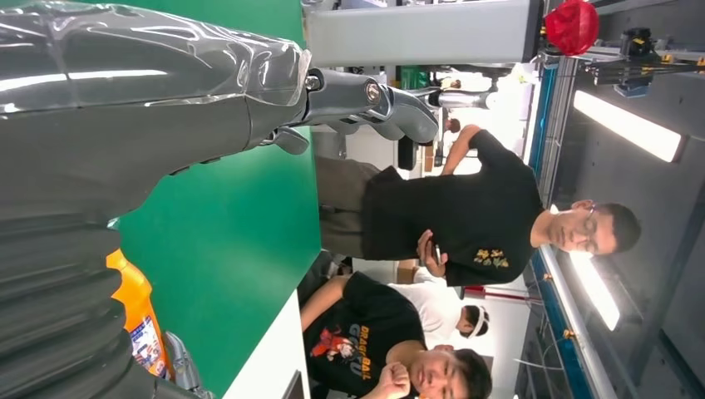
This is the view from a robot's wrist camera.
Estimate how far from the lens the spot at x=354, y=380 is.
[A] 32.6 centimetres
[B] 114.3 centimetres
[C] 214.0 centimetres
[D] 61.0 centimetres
[B] 114.3 centimetres
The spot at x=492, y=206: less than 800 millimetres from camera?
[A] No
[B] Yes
[A] No
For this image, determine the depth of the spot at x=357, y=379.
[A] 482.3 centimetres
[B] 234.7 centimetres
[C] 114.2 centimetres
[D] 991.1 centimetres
[C] 114.2 centimetres
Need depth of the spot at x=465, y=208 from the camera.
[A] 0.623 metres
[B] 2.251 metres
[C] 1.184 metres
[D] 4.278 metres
[C] 1.184 metres
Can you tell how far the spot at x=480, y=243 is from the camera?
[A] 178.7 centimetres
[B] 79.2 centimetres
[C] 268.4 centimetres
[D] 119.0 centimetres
[D] 119.0 centimetres
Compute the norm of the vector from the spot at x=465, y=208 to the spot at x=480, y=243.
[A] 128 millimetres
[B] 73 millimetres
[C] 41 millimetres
[A] 128 millimetres
